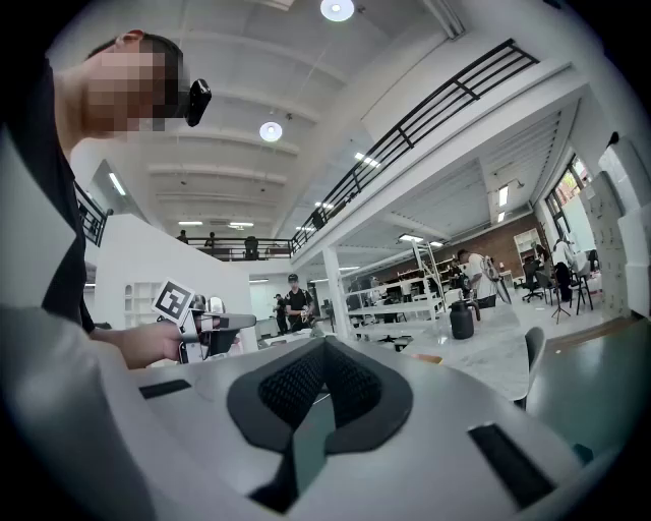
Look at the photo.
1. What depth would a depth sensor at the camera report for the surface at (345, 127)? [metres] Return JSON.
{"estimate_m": 3.01}
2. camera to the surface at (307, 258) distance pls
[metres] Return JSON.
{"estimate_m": 4.44}
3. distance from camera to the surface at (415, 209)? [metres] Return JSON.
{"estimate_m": 2.94}
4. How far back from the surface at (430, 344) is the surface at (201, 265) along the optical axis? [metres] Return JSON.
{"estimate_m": 1.85}
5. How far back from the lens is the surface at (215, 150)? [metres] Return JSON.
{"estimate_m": 3.56}
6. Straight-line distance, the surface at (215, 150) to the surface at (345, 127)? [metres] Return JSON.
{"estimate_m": 4.02}
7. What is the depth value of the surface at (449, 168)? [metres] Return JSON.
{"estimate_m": 1.41}
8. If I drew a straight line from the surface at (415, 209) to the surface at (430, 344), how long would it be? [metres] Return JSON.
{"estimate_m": 3.02}
